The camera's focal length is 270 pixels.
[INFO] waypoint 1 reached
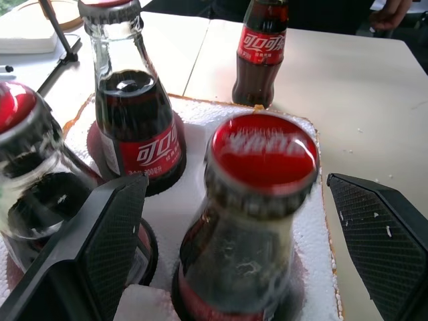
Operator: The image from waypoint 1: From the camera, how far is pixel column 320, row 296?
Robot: Around 11.9cm
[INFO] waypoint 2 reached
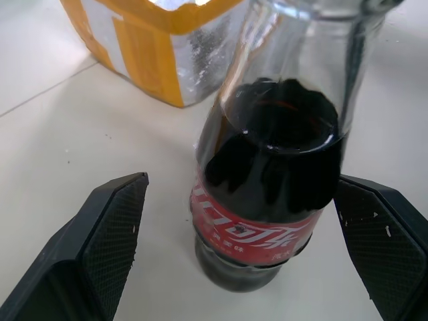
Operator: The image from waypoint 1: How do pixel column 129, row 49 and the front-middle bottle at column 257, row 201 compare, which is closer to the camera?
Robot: The front-middle bottle at column 257, row 201
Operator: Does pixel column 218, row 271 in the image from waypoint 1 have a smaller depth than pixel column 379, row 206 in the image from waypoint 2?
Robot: No
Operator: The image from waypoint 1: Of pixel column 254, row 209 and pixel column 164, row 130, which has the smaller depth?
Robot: Pixel column 254, row 209
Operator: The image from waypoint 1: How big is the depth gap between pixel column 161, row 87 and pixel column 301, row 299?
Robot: Around 4.1cm
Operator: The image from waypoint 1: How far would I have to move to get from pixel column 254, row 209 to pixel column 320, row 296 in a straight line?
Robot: Around 7.9cm
